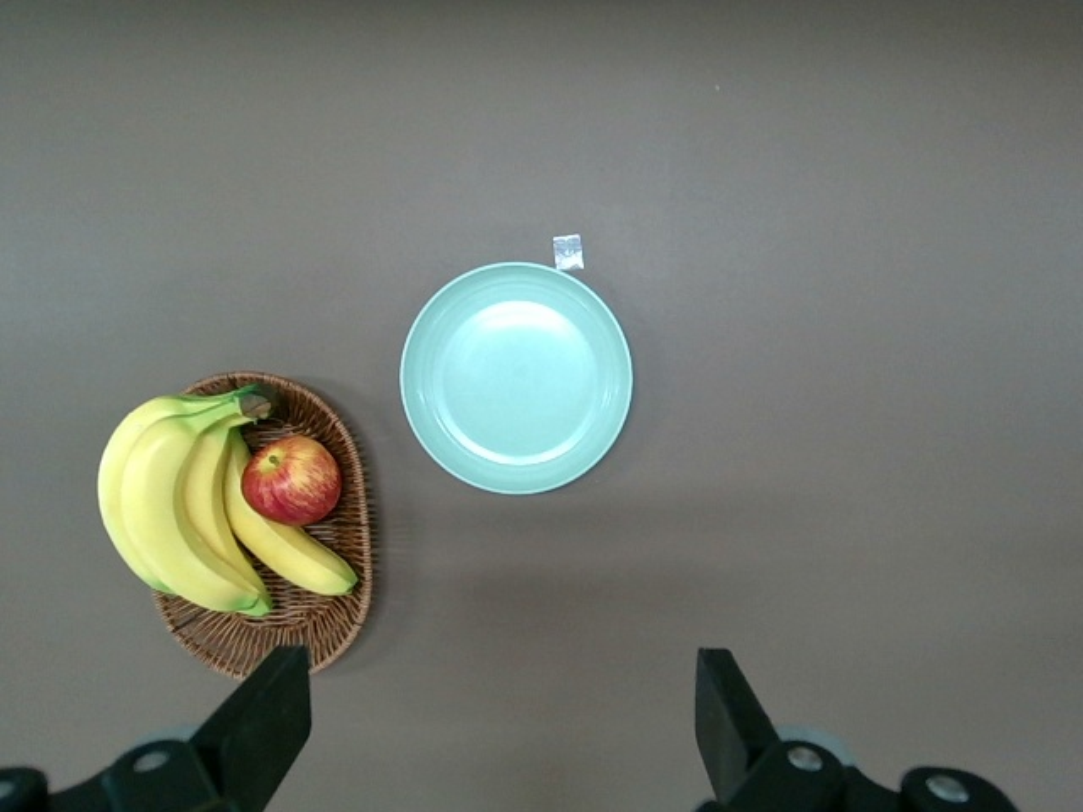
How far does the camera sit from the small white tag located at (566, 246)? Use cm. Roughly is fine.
57cm
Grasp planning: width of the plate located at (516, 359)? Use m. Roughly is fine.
0.20m
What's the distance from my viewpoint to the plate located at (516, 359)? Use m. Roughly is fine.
0.57m
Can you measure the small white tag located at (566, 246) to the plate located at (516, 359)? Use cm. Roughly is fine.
11cm
